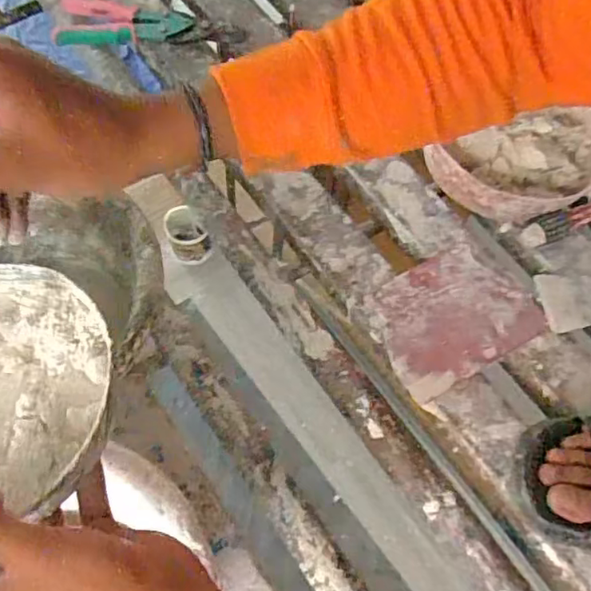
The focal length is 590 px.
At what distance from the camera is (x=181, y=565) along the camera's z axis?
0.942 ft

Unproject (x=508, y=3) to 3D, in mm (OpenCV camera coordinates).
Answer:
(113, -155, 327)

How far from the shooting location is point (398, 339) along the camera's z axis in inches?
23.87

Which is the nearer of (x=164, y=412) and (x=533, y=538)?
(x=533, y=538)

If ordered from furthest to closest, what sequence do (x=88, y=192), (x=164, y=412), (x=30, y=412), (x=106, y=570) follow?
(x=164, y=412)
(x=30, y=412)
(x=88, y=192)
(x=106, y=570)

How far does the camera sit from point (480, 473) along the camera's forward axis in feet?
1.84

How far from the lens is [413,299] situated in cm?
62.8

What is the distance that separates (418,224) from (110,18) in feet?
1.60

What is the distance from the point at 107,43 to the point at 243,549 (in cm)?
64.4

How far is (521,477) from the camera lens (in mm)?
529

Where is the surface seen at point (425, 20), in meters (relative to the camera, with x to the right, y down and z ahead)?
(0.070, -0.150, 0.333)

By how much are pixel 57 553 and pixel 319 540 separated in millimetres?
314

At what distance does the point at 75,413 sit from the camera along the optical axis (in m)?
0.34

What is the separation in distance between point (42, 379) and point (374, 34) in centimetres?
27.7

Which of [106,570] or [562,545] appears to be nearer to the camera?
[106,570]

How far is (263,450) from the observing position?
567 millimetres

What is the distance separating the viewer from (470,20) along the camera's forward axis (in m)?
0.33

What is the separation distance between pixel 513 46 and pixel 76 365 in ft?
1.03

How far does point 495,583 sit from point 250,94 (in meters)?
0.46

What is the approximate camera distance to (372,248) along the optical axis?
66.1 cm

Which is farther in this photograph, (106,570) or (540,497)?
(540,497)

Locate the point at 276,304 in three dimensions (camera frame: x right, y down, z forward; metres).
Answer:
(-0.021, 0.011, 0.635)

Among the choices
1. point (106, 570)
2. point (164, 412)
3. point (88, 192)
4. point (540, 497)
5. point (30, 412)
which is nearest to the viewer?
point (106, 570)
